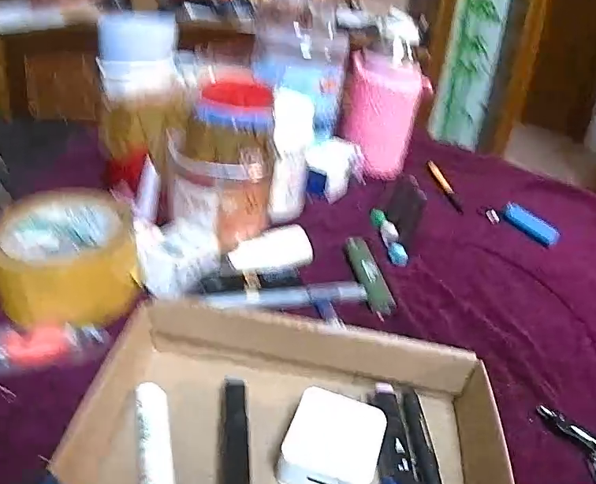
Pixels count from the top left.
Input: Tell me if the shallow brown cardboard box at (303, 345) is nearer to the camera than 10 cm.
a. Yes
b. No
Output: b
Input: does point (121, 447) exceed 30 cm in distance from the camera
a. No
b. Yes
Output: a
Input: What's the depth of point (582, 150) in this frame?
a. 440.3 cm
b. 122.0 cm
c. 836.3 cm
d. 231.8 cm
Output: a
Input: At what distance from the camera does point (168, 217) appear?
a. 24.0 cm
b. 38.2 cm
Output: b
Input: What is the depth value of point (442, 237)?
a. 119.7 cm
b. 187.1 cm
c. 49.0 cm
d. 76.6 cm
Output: c
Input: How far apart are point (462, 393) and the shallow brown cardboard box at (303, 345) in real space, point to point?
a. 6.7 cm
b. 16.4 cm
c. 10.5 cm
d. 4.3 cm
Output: c
